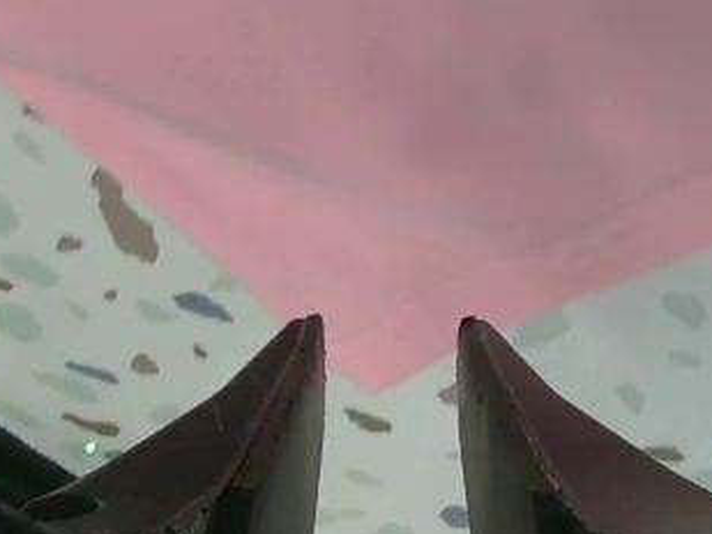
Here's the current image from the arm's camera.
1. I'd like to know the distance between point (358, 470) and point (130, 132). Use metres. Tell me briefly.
A string stretched from point (358, 470) to point (130, 132) would measure 0.142 metres.
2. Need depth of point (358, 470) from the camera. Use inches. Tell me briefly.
From where the picture was taken, point (358, 470) is about 11.4 inches away.
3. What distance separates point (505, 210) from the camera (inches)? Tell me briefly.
From the viewpoint of this photo, point (505, 210) is 7.5 inches away.
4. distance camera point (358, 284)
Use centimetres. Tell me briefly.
From the viewpoint of this photo, point (358, 284) is 21.9 centimetres away.
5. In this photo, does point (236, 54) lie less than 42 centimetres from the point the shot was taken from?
yes
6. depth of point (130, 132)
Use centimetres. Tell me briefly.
The camera sees point (130, 132) at a depth of 19.5 centimetres.
